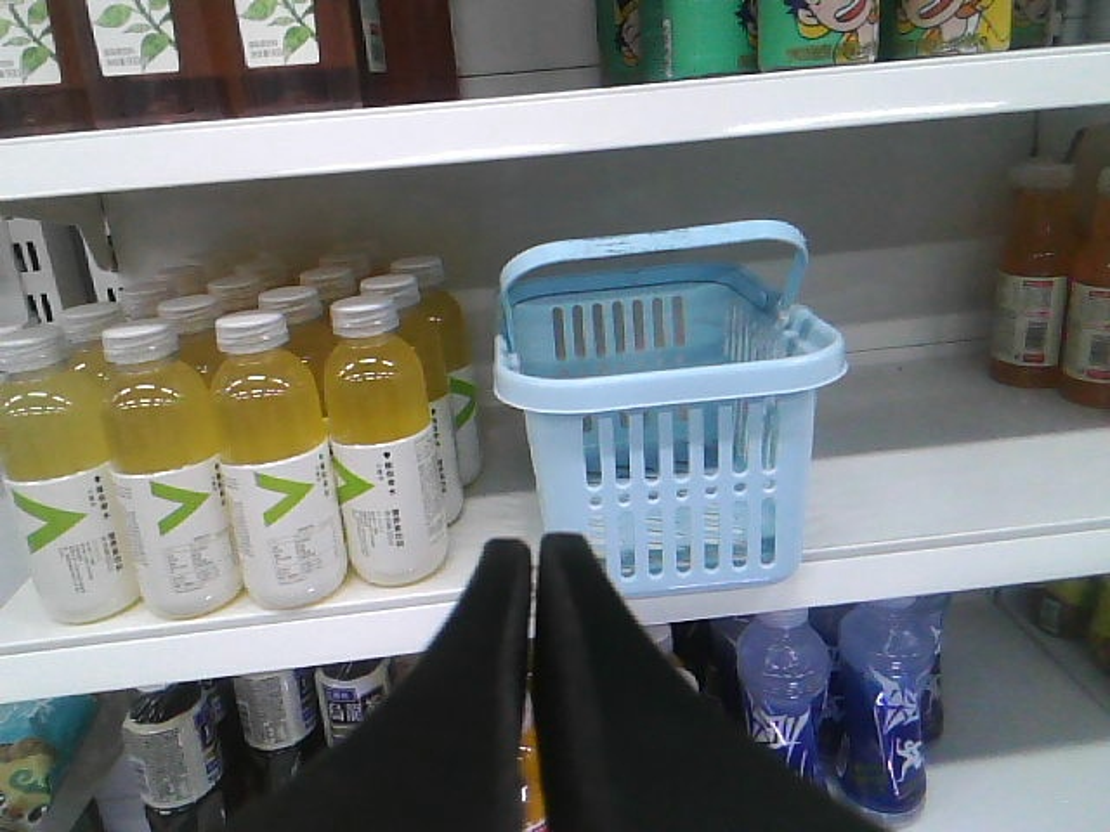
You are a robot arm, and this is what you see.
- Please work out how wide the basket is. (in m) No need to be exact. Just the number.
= 0.16
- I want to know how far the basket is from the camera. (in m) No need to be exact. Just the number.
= 0.44
